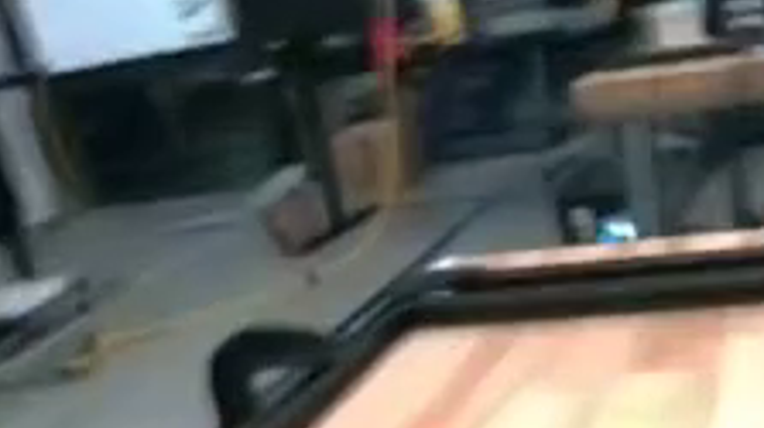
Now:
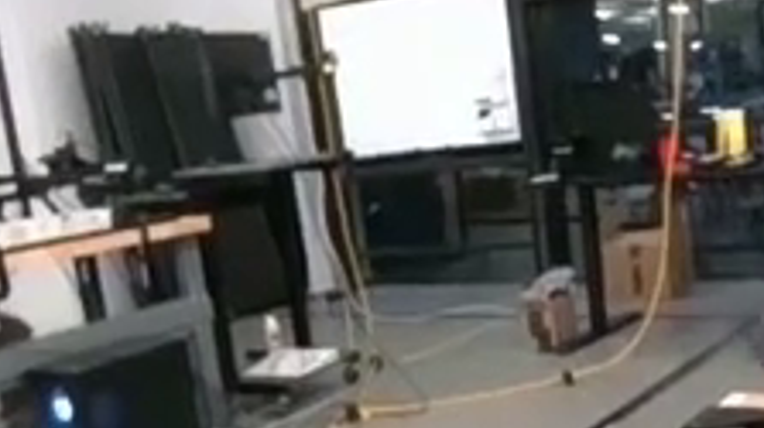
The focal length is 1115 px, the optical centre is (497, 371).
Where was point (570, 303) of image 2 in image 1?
[306, 202]
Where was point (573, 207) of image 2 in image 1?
[296, 103]
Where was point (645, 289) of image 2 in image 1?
[379, 180]
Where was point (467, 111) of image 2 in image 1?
[168, 12]
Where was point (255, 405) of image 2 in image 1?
out of view
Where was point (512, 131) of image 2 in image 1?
[219, 31]
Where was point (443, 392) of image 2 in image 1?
[185, 309]
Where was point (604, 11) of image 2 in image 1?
out of view
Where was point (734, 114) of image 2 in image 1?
out of view
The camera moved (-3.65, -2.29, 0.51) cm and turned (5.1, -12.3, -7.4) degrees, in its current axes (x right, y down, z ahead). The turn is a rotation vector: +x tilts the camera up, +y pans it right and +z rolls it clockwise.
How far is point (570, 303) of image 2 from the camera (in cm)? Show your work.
Same point in image 1: (306, 202)
Lens distortion: small
With the camera's turn undone = (306, 202) rotated by (-5.1, 12.3, 7.4) degrees = (564, 297)
Disparity in x = 564 - 570 = -6 px, too small to triangulate
Depth ≈ 507.7 cm
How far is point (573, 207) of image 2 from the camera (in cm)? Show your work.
Same point in image 1: (296, 103)
Lens distortion: small
With the camera's turn undone = (296, 103) rotated by (-5.1, 12.3, 7.4) degrees = (567, 201)
Disparity in x = 567 - 573 = -6 px, too small to triangulate
Depth ≈ 515.4 cm
